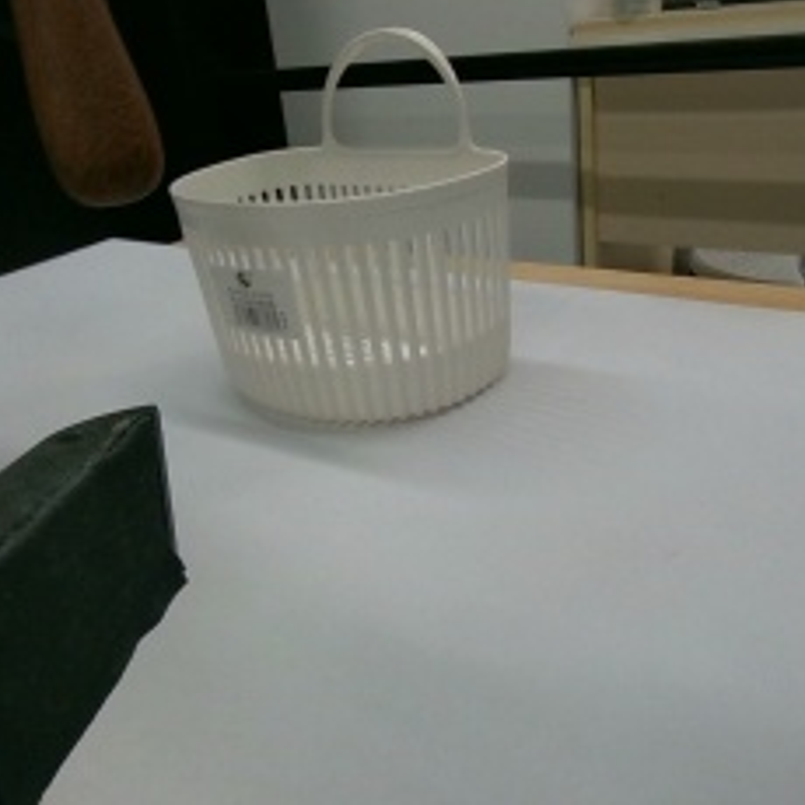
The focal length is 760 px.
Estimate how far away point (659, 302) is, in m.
0.44
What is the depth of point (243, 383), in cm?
35.6
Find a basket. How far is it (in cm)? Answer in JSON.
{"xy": [344, 236], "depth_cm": 29.2}
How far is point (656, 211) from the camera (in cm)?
150.4
